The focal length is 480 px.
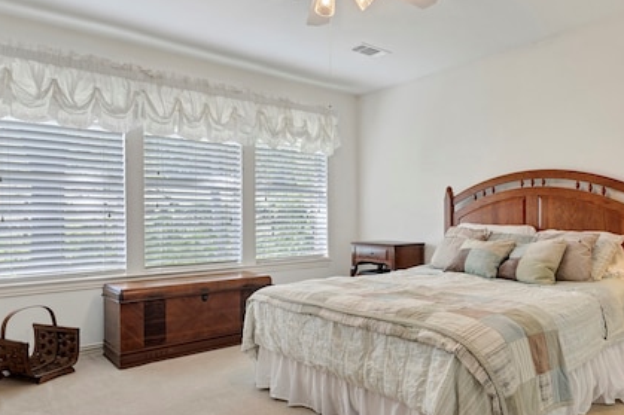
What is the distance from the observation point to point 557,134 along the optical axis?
4.08 meters

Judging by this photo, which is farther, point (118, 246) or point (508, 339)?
point (118, 246)

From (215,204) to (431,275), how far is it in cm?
235

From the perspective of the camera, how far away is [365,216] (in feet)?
19.7

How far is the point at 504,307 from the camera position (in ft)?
8.01

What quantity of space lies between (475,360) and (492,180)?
290 centimetres

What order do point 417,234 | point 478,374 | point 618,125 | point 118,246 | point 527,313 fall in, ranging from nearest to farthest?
point 478,374 → point 527,313 → point 618,125 → point 118,246 → point 417,234

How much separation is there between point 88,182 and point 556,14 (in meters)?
4.03

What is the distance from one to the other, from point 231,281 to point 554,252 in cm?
275

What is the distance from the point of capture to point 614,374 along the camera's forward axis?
2873 mm

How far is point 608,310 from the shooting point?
2.88 metres

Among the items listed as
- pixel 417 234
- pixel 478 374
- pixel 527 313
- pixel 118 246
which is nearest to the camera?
pixel 478 374

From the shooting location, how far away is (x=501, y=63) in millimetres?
4497

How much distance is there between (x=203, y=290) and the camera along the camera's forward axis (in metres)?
4.26

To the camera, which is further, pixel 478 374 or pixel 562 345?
pixel 562 345

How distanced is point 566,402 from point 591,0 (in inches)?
110

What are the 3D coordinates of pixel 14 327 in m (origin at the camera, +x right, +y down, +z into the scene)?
(-2.33, 0.95, 3.88)

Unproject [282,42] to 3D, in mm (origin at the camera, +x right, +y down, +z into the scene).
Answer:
(-258, -1475, 4333)

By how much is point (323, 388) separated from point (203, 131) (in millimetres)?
2886

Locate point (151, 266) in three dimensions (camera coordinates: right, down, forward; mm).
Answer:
(-1483, 557, 4530)

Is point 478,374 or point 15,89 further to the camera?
point 15,89

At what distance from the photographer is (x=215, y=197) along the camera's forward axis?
16.3 ft

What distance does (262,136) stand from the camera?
16.9 feet
